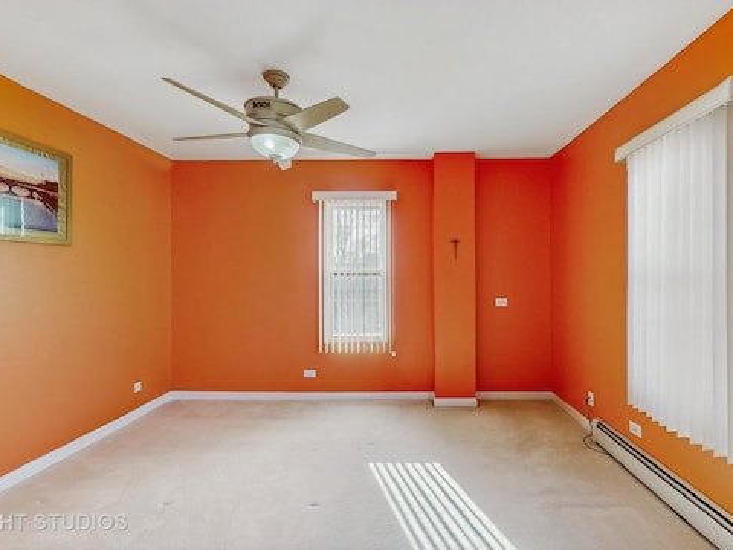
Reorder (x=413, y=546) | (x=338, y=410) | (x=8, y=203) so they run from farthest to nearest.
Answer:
(x=338, y=410) → (x=8, y=203) → (x=413, y=546)

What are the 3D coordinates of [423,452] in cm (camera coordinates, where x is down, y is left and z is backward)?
(140, -47, -290)

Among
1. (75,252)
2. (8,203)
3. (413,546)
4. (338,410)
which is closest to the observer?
(413,546)

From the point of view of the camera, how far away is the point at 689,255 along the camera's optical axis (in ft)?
6.05

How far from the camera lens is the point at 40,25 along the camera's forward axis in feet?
6.94

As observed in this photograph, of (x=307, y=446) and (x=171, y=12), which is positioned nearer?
(x=171, y=12)

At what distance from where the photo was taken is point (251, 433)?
339cm

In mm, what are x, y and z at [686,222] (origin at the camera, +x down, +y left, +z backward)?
(-284, -1732, -1864)

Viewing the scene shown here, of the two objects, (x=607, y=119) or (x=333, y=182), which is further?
(x=333, y=182)

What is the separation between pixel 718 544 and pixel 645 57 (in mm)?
2671

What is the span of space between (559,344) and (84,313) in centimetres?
443

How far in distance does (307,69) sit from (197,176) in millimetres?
2574

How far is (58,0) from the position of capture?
1920mm

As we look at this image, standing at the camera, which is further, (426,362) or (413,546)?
(426,362)

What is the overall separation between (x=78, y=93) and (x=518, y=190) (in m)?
3.97

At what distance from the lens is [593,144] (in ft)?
10.1

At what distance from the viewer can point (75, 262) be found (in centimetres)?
326

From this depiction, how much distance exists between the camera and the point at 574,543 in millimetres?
1833

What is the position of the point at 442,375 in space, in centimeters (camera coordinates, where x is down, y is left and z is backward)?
(108, -84, -396)

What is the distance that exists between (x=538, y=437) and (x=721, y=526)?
1.39 metres

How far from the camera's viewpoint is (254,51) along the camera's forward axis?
2.22m

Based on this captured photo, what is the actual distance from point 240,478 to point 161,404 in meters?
2.08

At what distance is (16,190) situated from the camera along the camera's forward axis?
2.76m
